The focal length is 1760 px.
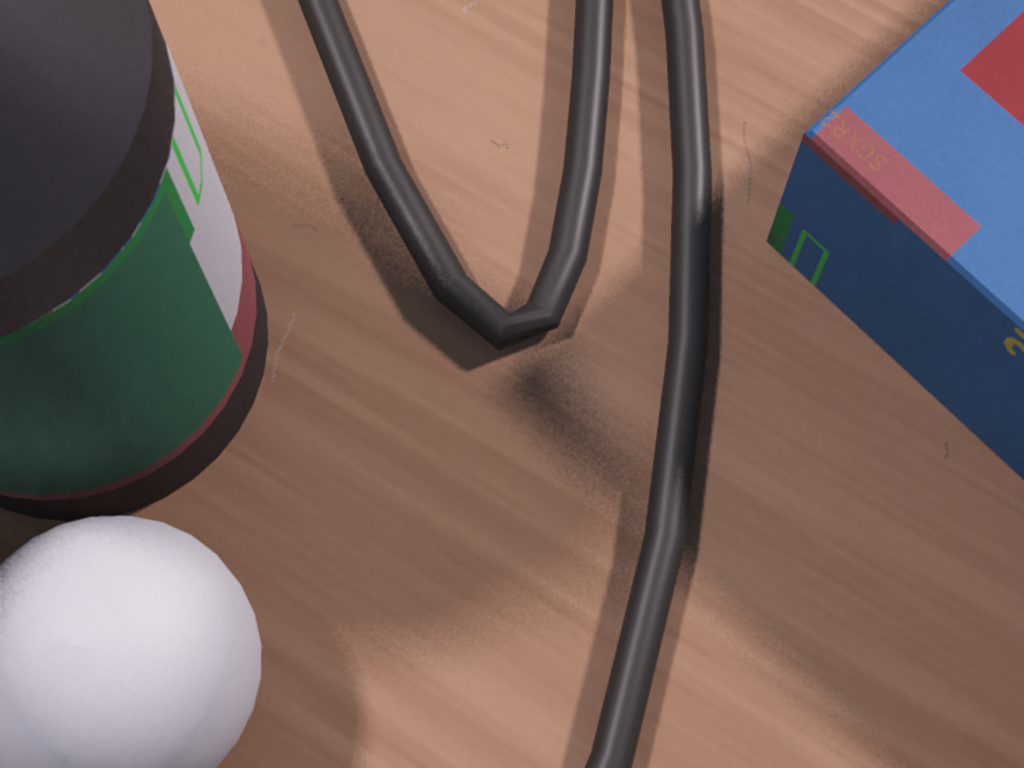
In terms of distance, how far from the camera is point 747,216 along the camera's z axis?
1.020ft

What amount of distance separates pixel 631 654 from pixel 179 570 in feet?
0.242

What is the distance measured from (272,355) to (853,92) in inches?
4.22

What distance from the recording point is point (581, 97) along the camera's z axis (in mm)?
311

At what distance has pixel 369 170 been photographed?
1.010 ft

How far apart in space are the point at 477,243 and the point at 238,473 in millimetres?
58

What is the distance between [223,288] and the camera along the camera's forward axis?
10.30 inches

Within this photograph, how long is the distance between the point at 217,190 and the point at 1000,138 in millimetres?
118

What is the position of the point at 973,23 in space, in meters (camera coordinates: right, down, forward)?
(0.071, -0.056, 0.272)

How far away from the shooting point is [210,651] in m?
0.252

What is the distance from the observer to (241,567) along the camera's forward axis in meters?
0.292

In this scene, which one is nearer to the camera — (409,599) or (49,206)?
(49,206)

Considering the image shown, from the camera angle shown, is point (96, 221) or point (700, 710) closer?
point (96, 221)

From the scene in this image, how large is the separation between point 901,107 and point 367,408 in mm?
101

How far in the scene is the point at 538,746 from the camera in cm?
28.3

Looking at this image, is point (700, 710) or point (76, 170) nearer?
point (76, 170)

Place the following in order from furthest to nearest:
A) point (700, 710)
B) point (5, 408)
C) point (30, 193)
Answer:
1. point (700, 710)
2. point (5, 408)
3. point (30, 193)

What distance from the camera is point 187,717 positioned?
0.249 metres

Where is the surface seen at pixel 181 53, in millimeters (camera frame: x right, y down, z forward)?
(-60, -60, 321)

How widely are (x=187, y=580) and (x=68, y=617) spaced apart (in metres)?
0.018

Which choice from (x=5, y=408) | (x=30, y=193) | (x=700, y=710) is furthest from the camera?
(x=700, y=710)

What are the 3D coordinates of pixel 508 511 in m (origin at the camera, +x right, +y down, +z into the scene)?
(-0.001, 0.021, 0.295)

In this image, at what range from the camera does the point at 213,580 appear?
258 millimetres
